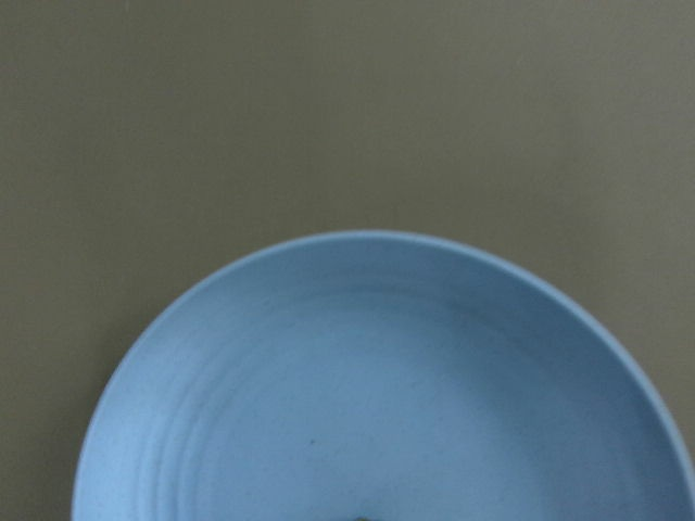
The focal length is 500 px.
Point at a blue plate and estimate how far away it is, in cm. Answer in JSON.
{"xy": [373, 375], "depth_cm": 19.8}
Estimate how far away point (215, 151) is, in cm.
21.6
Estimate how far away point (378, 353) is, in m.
0.198
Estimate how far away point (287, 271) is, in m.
0.187
